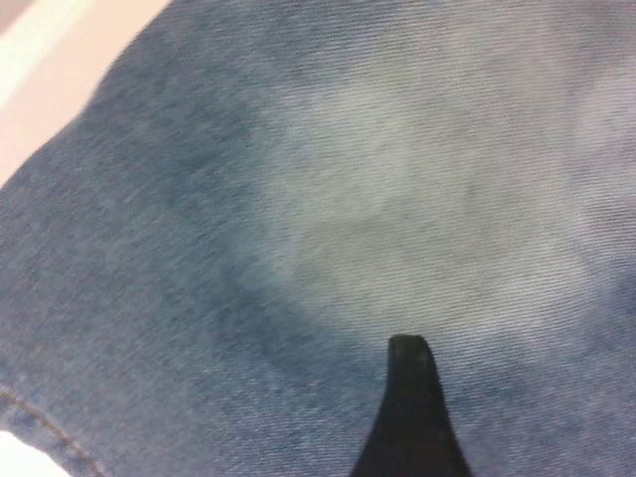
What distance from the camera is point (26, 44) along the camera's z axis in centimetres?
19.5

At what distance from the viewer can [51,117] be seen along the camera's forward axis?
0.198 m

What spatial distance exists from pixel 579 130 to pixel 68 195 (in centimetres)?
16.1

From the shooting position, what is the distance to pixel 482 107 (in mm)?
183

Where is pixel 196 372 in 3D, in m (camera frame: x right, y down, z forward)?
(-0.044, 0.043, 0.207)

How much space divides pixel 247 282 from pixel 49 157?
75 millimetres

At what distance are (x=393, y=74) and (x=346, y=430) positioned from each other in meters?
0.117

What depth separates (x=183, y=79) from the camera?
18.9cm

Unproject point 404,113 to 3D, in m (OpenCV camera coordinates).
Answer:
(0.024, -0.040, 0.185)

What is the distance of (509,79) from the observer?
181 mm

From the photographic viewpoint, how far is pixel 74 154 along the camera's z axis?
0.197 metres

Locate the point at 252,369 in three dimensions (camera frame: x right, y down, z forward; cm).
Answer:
(-2.4, 4.2, 20.5)

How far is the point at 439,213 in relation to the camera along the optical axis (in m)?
0.190

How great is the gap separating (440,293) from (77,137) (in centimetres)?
12.6

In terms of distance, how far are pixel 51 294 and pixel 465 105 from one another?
0.148 metres

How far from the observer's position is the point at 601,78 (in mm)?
178

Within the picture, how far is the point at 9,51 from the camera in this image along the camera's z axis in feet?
0.643

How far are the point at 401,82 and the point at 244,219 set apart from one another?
0.065m
